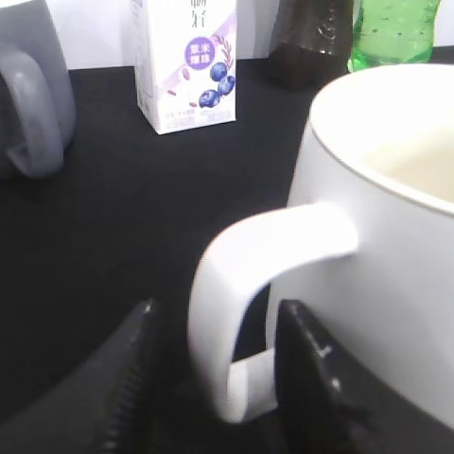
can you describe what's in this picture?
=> a white mug with its handle between dark gripper fingers sits on a black surface, with a grey mug, a drink carton and brown and green items behind it.
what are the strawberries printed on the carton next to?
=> the fruit printed on the carton looks like blueberries, not strawberries.
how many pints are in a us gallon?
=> 8 pints
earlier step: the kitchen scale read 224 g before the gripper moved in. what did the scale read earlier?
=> 224 g
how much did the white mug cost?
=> can't tell from a photo
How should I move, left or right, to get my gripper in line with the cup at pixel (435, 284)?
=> Right.
